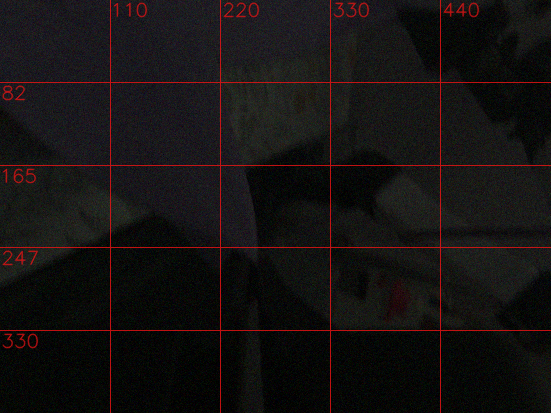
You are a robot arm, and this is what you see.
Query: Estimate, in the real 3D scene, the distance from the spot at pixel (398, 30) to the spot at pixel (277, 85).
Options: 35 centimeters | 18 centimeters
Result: 35 centimeters
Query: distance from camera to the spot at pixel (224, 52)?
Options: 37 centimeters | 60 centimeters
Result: 37 centimeters
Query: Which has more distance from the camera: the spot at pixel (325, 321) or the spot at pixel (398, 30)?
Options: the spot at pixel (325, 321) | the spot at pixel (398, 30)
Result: the spot at pixel (398, 30)
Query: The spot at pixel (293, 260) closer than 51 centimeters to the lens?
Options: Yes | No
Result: No
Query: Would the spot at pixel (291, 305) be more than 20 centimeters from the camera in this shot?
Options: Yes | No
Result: No
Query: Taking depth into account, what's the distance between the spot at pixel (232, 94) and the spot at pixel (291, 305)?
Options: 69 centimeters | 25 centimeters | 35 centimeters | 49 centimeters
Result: 35 centimeters
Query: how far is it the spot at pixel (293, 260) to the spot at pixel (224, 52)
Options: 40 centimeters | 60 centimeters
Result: 40 centimeters
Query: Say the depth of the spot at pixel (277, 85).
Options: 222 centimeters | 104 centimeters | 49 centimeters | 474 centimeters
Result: 49 centimeters
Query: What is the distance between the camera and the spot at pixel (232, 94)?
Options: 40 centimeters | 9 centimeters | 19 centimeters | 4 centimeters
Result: 40 centimeters
